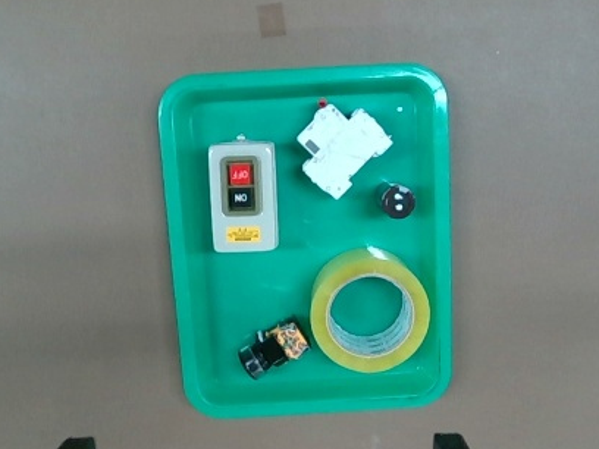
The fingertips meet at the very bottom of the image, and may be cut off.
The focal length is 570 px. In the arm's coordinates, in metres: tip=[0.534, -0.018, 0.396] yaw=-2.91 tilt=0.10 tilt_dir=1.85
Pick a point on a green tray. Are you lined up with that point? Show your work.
Green tray: pixel (232, 297)
Where the gripper would land: (291, 219)
Error right in the picture ~ -0.062 m
Error up in the picture ~ -0.078 m
Picture right, in the arm's axes = (cos(yaw), sin(yaw)) = (cos(-2.91), sin(-2.91)) = (-0.973, -0.230)
Picture up, in the arm's axes = (-sin(yaw), cos(yaw)) = (0.230, -0.973)
Move = error right * picture right + error up * picture up = -0.062 * (-0.973, -0.230) + (-0.078) * (0.230, -0.973) = (0.042, 0.090) m
Goal = tip + move = (0.534, -0.018) + (0.042, 0.090) = (0.576, 0.072) m
Length of the move = sqrt(0.042**2 + 0.090**2) = 0.099 m
Lined up (within 0.02 m)? 0.099 >= 0.02, so no
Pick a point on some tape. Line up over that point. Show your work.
Tape: pixel (376, 352)
Where the gripper would land: (291, 219)
Error right in the picture ~ 0.078 m
Error up in the picture ~ -0.123 m
Picture right, in the arm's axes = (cos(yaw), sin(yaw)) = (cos(-2.91), sin(-2.91)) = (-0.973, -0.230)
Picture up, in the arm's axes = (-sin(yaw), cos(yaw)) = (0.230, -0.973)
Move = error right * picture right + error up * picture up = 0.078 * (-0.973, -0.230) + (-0.123) * (0.230, -0.973) = (-0.104, 0.102) m
Goal = tip + move = (0.534, -0.018) + (-0.104, 0.102) = (0.430, 0.084) m
Length of the move = sqrt((-0.104)**2 + 0.102**2) = 0.146 m
Lined up before moving (within 0.02 m)? 0.146 >= 0.02, so no
